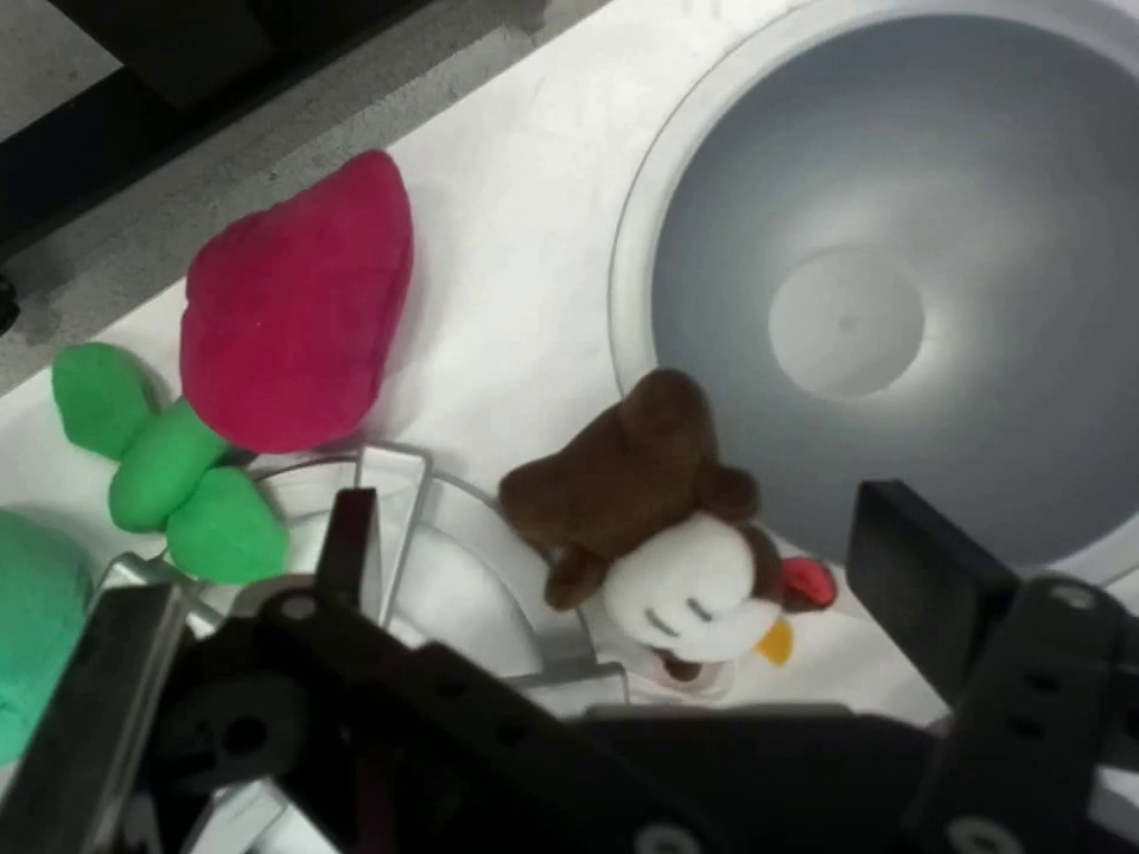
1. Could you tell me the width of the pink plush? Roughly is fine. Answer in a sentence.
A grasp on the pink plush requires a jaw opening of about 53 millimetres.
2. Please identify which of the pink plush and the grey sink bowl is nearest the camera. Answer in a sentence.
The pink plush and the grey sink bowl differ in depth, and the closer of them is the pink plush.
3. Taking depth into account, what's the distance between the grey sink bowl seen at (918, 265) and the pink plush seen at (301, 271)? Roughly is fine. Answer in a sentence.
In the real scene, the grey sink bowl seen at (918, 265) and the pink plush seen at (301, 271) are separated by 167 millimetres, point to point.
